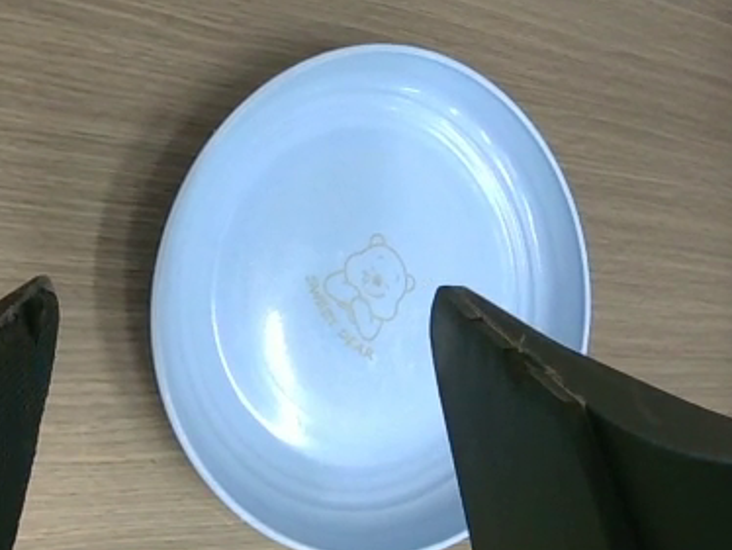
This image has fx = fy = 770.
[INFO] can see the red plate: No.
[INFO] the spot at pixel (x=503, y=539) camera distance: 0.116 meters.
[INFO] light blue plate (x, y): (x=374, y=296)
